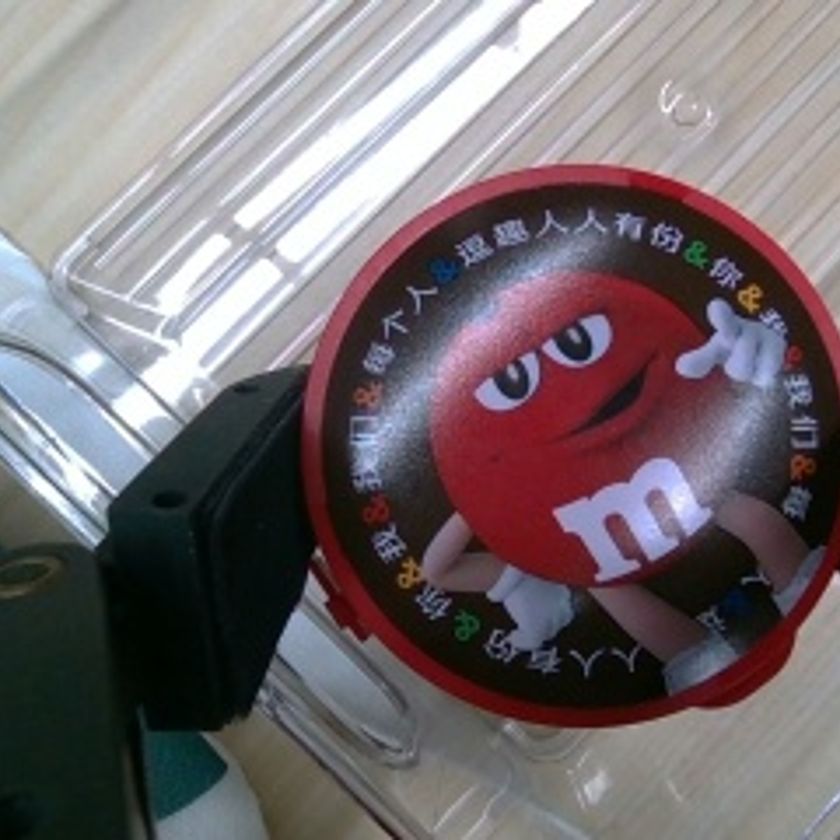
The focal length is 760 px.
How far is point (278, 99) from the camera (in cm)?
17.2
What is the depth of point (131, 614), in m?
0.069
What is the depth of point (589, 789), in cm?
16.1
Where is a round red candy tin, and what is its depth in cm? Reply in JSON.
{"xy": [582, 456], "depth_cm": 7.4}
